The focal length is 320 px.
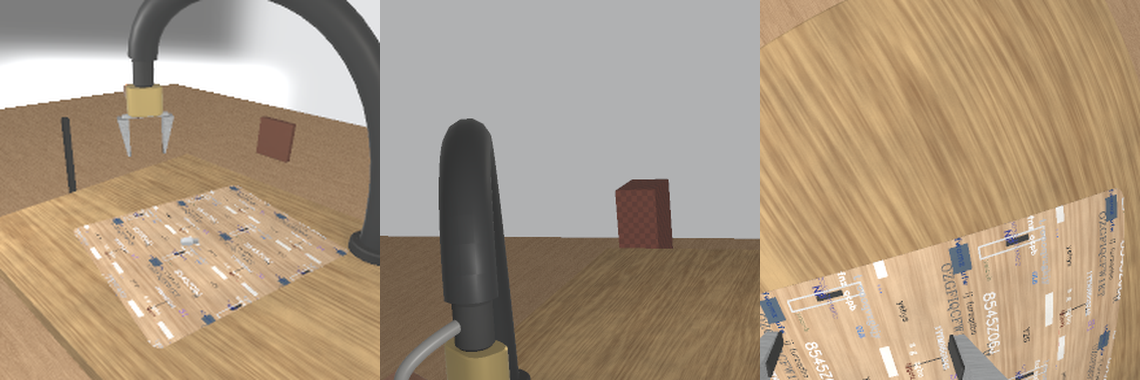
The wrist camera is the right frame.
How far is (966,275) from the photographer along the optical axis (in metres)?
0.250

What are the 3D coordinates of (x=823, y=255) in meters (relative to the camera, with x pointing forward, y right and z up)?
(0.216, -0.091, -0.047)

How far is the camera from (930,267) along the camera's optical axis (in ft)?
0.788

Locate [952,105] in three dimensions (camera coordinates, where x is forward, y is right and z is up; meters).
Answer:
(0.225, 0.004, 0.060)

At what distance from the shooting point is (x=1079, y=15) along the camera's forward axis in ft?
0.800

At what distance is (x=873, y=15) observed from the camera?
0.654 ft

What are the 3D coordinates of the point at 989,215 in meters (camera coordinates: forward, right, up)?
(0.247, 0.030, -0.019)

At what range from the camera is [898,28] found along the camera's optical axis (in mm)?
206

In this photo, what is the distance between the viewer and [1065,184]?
0.262 m

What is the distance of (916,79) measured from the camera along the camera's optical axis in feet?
0.706

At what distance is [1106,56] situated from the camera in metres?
0.257

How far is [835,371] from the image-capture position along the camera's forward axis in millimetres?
234
